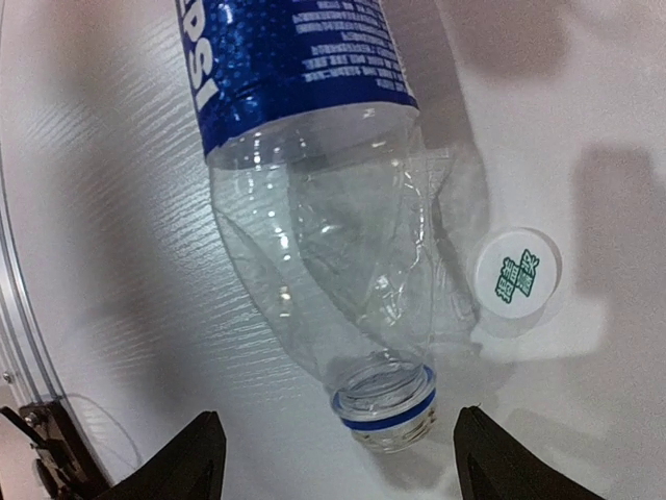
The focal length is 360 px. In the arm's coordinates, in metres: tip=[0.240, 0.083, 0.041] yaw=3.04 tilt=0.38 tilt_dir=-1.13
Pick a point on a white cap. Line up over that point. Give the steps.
White cap: at (517, 273)
Spot straight below the gripper: (339, 431)
Gap right in the picture ≈ 0.056 m
Gap up in the picture ≈ 0.041 m
Picture right, in the arm's axes = (cos(yaw), sin(yaw)) = (cos(3.04), sin(3.04)) = (-0.995, 0.101)
Picture up, in the arm's axes = (-sin(yaw), cos(yaw)) = (-0.101, -0.995)
Move = gap right × picture right + gap up × picture up = 0.056 × (-0.995, 0.101) + 0.041 × (-0.101, -0.995) = (-0.060, -0.035) m
Goal = tip + move = (0.240, 0.083) + (-0.060, -0.035) = (0.180, 0.048) m
Length of the move = √((-0.060)² + (-0.035)²) = 0.069 m
Lined up before moving (within 0.02 m)? 0.069 ≥ 0.02, so no
